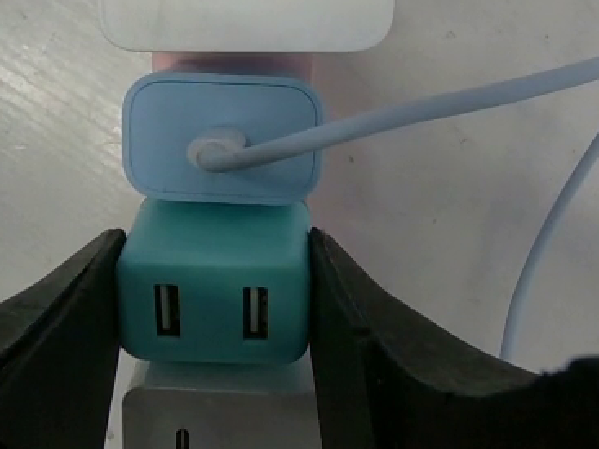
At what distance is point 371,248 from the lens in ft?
0.706

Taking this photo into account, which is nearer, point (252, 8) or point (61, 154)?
point (252, 8)

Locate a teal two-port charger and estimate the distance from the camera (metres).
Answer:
(214, 278), 0.126 metres

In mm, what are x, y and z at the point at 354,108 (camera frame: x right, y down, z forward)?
(17, -36, 200)

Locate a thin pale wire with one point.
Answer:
(562,201)

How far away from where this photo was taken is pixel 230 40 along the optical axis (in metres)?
0.113

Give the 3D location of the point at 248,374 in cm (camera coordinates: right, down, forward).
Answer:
(-1.1, 3.2, 14.3)

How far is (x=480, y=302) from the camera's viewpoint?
0.223 m

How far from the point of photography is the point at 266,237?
0.135 m

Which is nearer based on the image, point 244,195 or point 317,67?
point 244,195

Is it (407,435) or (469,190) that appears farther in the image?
(469,190)

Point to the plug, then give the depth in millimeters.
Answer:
[219,152], 129 millimeters

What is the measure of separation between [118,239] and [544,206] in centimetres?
14.1

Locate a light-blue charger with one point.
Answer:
[258, 115]

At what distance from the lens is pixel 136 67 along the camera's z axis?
0.193 m

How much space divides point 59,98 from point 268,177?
9.7cm

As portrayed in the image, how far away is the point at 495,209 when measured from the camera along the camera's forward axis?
0.698 feet

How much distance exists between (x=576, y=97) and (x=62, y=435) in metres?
0.176

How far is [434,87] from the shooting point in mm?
199

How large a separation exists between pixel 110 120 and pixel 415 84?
96 mm

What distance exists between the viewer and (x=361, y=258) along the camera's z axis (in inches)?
8.50
